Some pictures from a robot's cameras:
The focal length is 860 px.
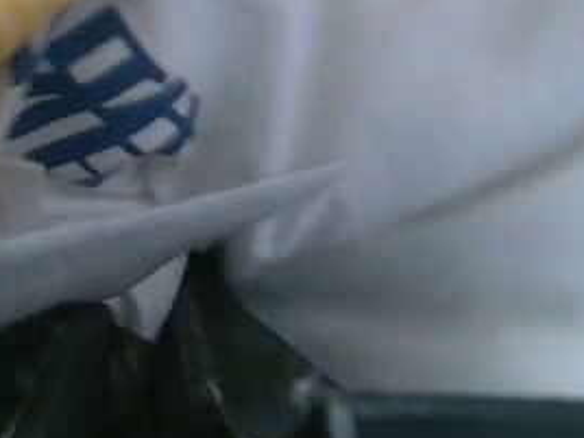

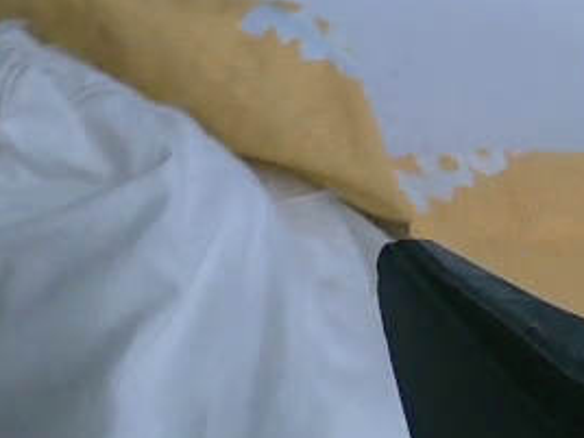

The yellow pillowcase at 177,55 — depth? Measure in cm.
Looking through the camera, the yellow pillowcase at 177,55 is about 25.5 cm away.
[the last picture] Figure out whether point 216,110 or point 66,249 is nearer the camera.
When point 66,249 and point 216,110 are compared by distance to the camera, the closer is point 66,249.
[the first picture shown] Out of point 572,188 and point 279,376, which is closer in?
Of point 572,188 and point 279,376, the shallower in depth is point 279,376.
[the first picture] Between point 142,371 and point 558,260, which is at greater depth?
Between point 558,260 and point 142,371, the one that lies farther from the camera is point 558,260.
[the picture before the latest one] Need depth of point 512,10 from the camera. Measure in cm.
Point 512,10 appears at a camera distance of 12.3 cm.
